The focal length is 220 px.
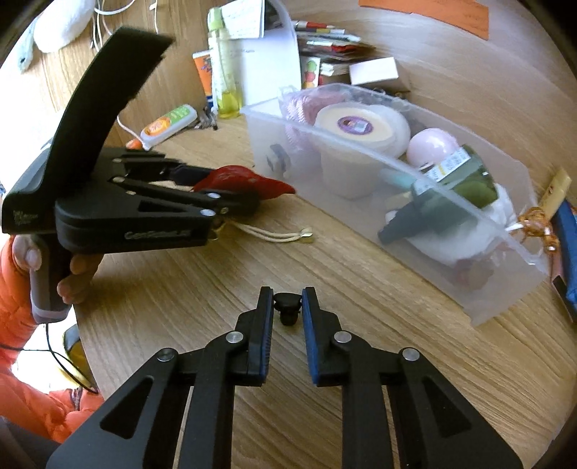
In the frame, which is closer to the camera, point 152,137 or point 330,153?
point 330,153

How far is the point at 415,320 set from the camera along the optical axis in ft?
0.408

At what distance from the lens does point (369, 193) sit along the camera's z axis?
13.5cm

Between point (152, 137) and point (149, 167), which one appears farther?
point (152, 137)

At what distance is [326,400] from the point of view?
0.100m

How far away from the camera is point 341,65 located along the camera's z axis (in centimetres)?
23.0

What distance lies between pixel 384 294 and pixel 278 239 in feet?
0.295

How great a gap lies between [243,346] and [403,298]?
4.52 inches

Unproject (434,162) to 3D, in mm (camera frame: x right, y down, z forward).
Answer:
(141, -73, 166)

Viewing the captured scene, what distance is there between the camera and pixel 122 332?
12.6 centimetres

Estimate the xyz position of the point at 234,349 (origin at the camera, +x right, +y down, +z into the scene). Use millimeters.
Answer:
(-18, 38, 71)

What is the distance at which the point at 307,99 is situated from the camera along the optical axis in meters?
0.186

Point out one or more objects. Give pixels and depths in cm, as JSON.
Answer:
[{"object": "small black clip", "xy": [287, 310], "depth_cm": 11.8}]

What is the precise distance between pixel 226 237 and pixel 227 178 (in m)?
0.048

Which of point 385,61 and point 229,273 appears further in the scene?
point 385,61

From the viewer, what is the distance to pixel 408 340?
117 millimetres

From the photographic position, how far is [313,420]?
0.093 meters

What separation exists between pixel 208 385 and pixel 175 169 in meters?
0.163
